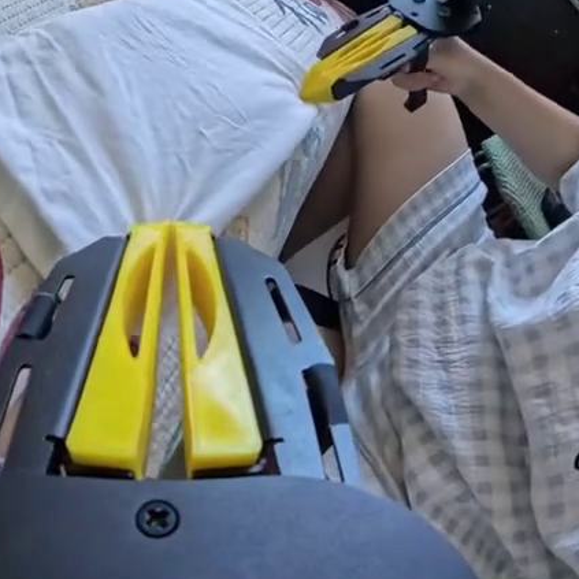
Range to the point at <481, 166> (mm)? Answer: 664 millimetres
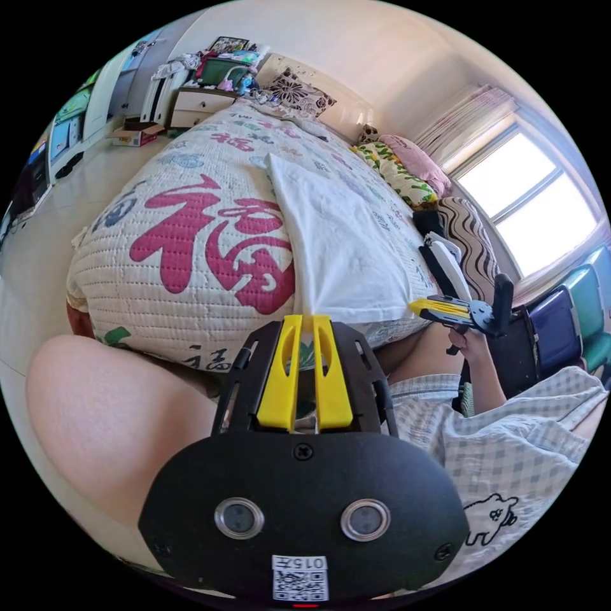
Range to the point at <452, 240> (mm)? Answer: 915 millimetres
